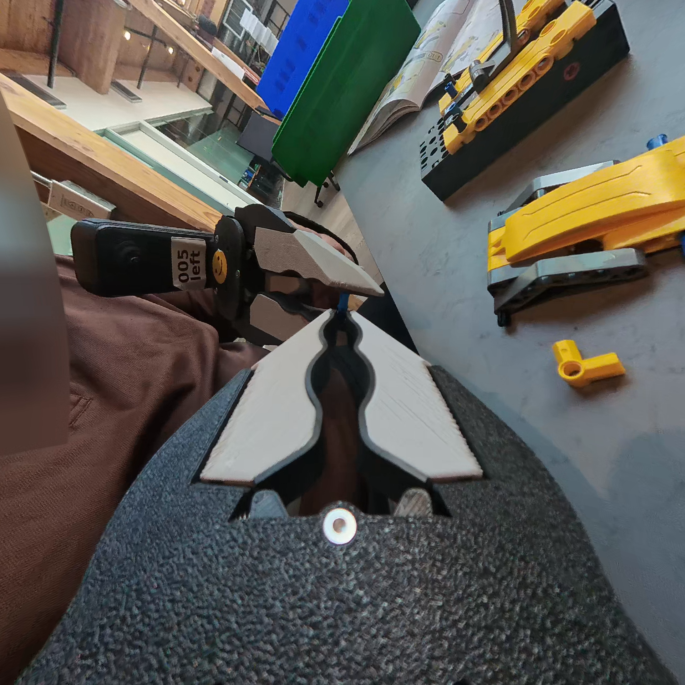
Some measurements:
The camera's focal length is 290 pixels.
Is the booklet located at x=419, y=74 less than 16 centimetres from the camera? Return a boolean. false
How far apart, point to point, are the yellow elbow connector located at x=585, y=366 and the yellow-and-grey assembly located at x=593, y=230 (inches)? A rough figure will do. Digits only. 2
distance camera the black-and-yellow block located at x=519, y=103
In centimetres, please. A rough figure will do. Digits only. 16
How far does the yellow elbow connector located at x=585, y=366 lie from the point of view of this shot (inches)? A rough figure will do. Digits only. 4
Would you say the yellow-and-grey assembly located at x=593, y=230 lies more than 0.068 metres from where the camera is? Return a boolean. true
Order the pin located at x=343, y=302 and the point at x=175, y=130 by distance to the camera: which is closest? pin located at x=343, y=302
